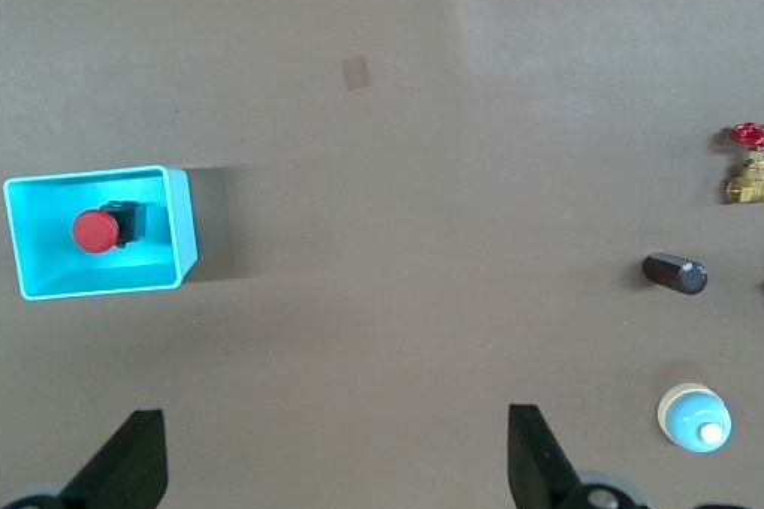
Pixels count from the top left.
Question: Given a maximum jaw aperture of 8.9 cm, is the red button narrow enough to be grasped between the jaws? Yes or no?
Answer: yes

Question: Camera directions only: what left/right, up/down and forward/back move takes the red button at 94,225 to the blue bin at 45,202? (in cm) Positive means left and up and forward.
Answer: 7.3, 1.9, 5.3

